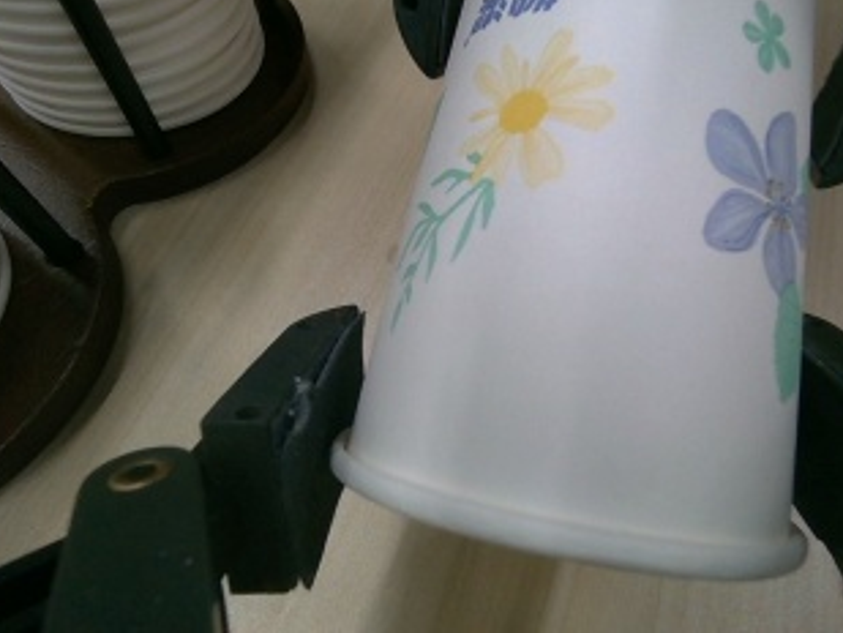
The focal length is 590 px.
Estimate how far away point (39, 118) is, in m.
0.163
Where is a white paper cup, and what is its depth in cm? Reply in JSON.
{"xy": [574, 427], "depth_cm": 5.3}
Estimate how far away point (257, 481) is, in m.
0.063
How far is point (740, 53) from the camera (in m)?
0.060
